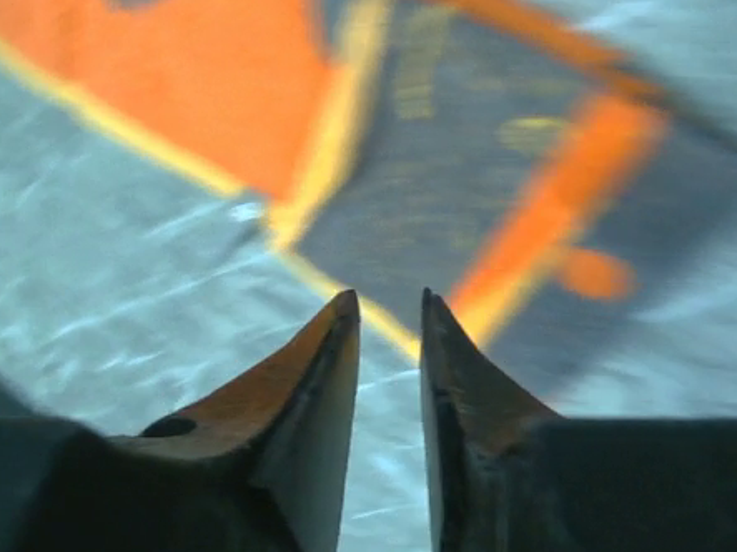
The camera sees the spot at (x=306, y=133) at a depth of 22.8 centimeters.
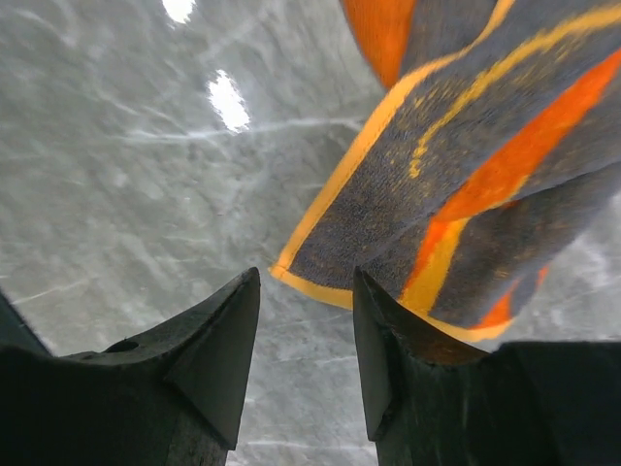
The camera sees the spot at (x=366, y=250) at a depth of 17.8 centimeters.
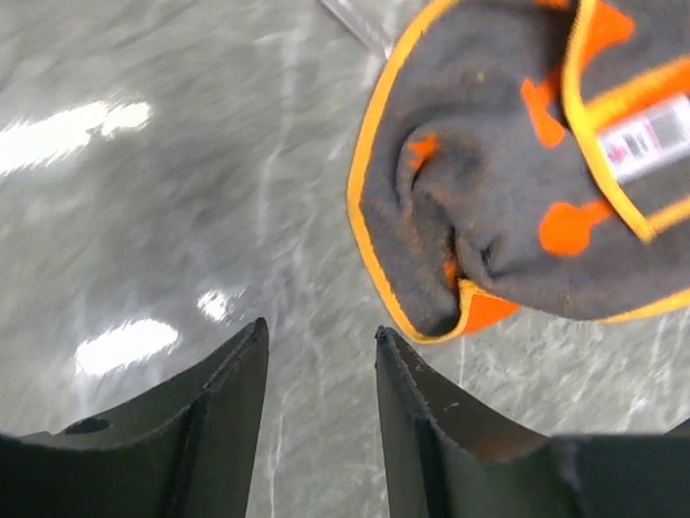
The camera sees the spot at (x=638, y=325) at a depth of 41.0 centimeters.
